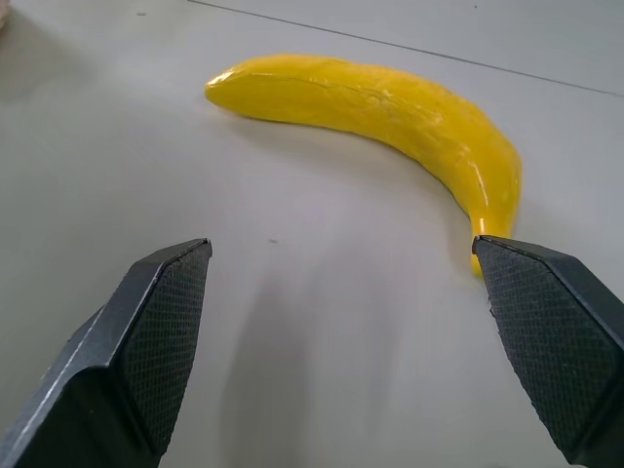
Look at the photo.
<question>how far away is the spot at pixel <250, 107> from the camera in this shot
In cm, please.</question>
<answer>17.8 centimetres</answer>
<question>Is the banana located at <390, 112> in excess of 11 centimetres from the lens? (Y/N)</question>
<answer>Y</answer>
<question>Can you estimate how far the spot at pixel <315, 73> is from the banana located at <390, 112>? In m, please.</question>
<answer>0.036 metres</answer>
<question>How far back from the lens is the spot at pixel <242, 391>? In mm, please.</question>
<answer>104 millimetres</answer>
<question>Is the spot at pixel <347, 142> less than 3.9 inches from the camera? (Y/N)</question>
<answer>N</answer>
